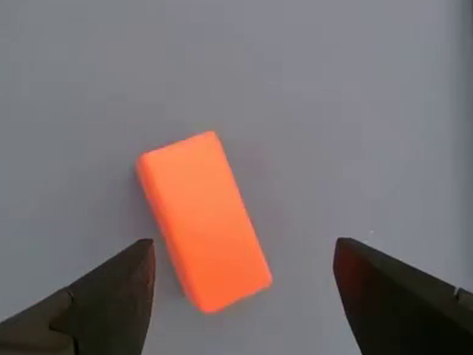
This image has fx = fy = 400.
The span of the red rectangular block from edge to edge is 3.2 cm.
At its longest, the red rectangular block measures roughly 6.2 cm.
